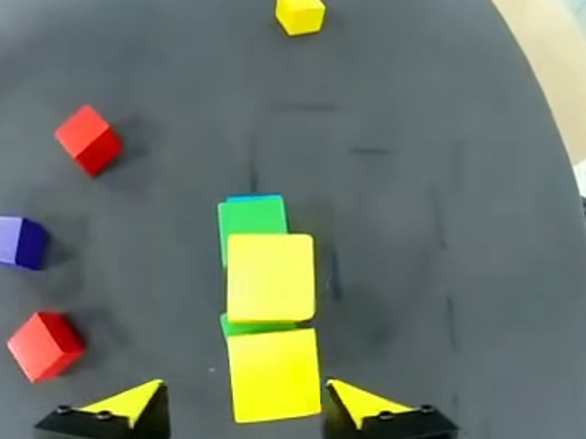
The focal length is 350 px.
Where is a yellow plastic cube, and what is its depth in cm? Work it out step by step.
Position in the image: (274, 375)
Edges: (232, 380), (318, 371)
Apparent size = √((318 - 232)² + (380 - 371)²) = 86 px
Physical size ≈ 2.9 cm
Depth = focal length × physical size / apparent size = 350 × 2.9 / 86 = 11.8 cm
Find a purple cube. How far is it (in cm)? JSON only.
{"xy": [14, 240], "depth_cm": 17.3}
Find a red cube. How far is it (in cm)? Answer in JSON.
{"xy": [88, 136], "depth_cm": 18.9}
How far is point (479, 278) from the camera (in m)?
0.219
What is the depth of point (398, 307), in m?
0.211
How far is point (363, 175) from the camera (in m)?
0.228
